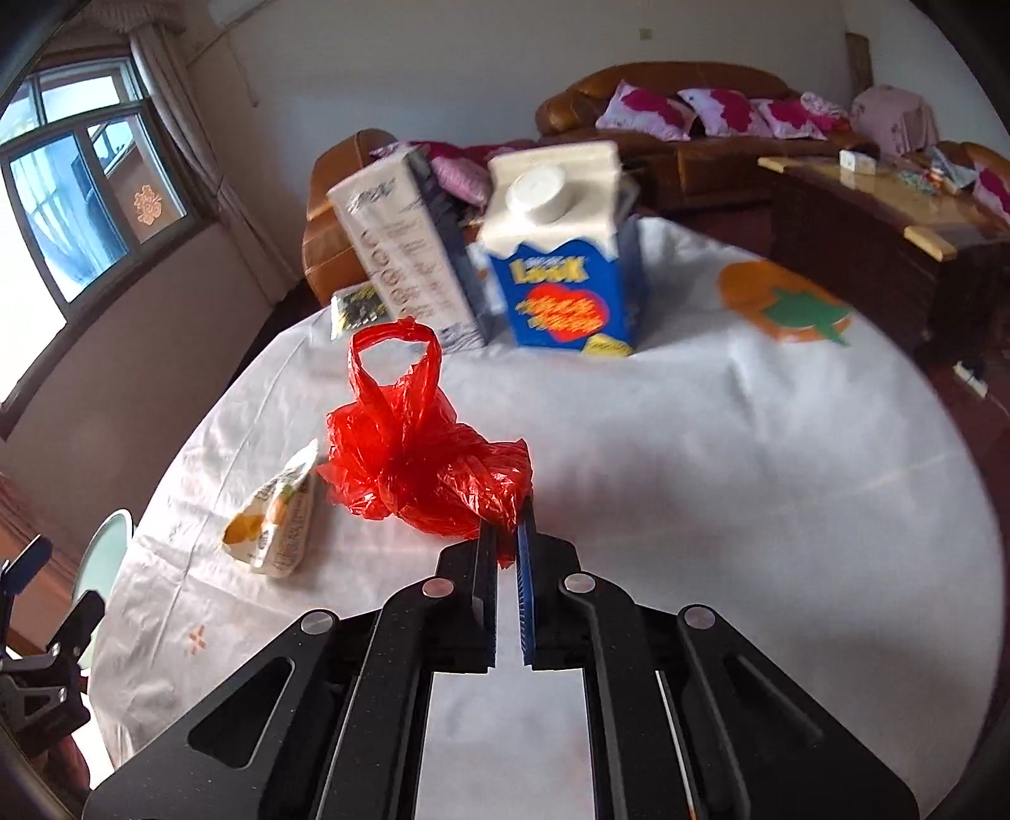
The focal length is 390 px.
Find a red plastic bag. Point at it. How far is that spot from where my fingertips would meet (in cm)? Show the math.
Where the fingertips would meet: pixel (502, 521), depth ≈ 12.9 cm
Red plastic bag: pixel (401, 453), depth ≈ 12.8 cm
Ahead = object depth - fingertip depth = 12.8 - 12.9 = -0.1 cm
Right of the fingertips ≈ -3.4 cm
Down from the fingertips ≈ -2.3 cm
Distance = √(ahead² + right² + down²) = √((-0.1)² + (-3.4)² + (-2.3)²) = 4.1 cm
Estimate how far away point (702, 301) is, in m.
0.208
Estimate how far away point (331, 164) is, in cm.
116.7
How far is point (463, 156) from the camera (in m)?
1.226
